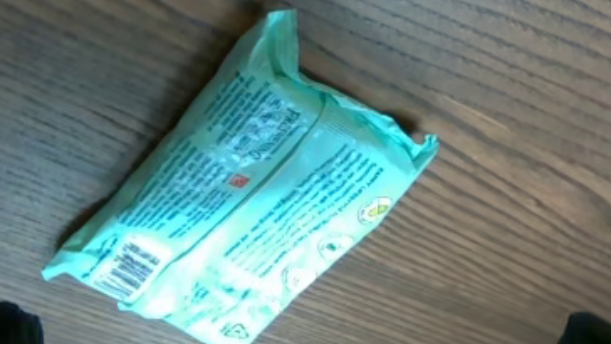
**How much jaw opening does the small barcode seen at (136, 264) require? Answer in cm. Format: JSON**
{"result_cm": 1.4}

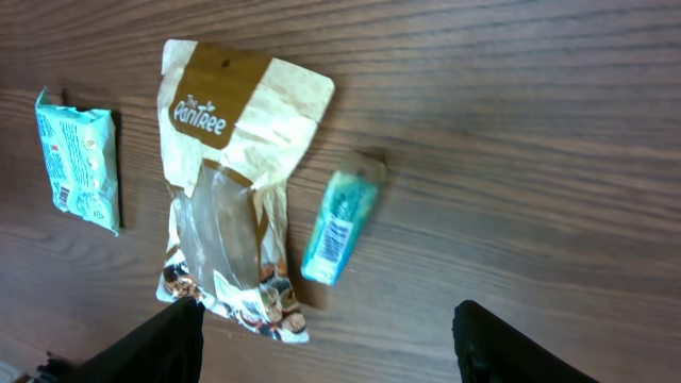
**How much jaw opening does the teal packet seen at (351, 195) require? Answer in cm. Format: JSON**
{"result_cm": 2.8}

